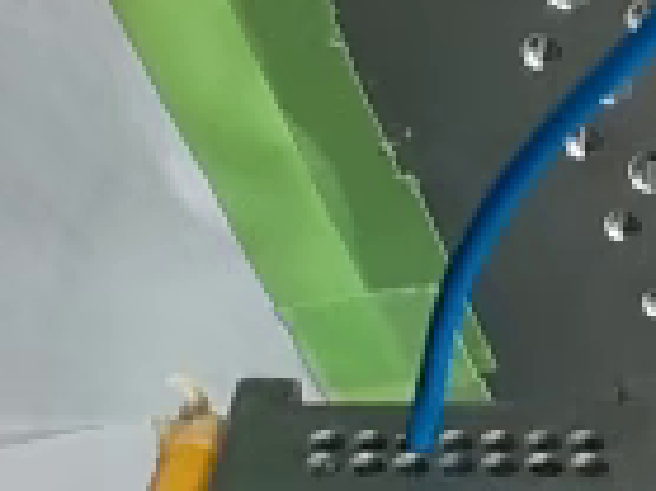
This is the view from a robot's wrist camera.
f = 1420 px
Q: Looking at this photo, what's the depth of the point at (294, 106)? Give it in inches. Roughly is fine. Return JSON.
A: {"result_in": 11}
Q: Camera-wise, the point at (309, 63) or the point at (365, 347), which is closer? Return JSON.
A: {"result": "point at (309, 63)"}
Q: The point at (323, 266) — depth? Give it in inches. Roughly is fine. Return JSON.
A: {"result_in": 12}
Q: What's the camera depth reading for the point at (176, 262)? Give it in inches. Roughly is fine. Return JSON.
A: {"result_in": 12}
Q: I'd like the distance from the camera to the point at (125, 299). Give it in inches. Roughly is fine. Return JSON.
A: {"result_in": 13}
